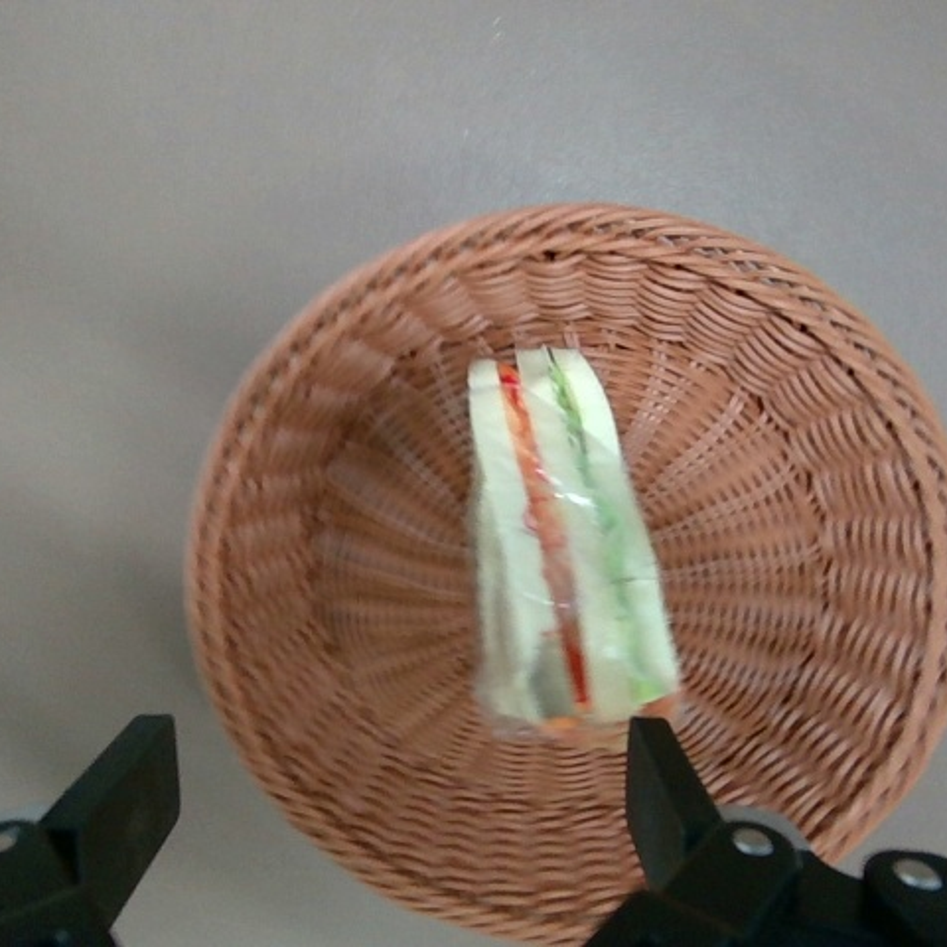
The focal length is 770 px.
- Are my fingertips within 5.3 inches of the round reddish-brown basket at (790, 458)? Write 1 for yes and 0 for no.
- 0
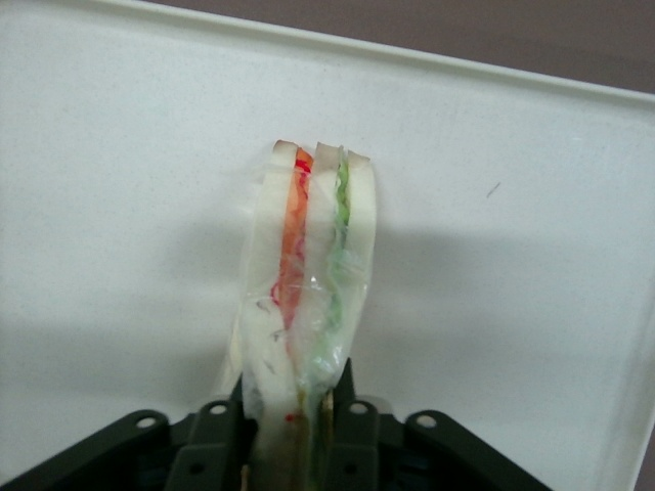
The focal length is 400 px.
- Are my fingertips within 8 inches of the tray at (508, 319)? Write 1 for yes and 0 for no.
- 1
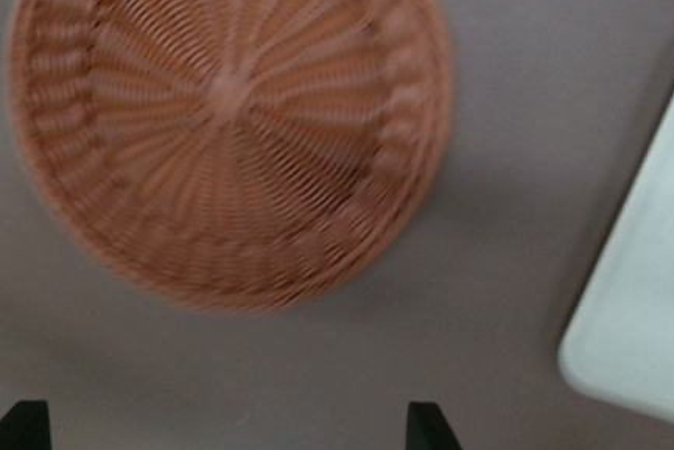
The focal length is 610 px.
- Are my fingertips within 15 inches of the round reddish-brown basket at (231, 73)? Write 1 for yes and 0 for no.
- 1
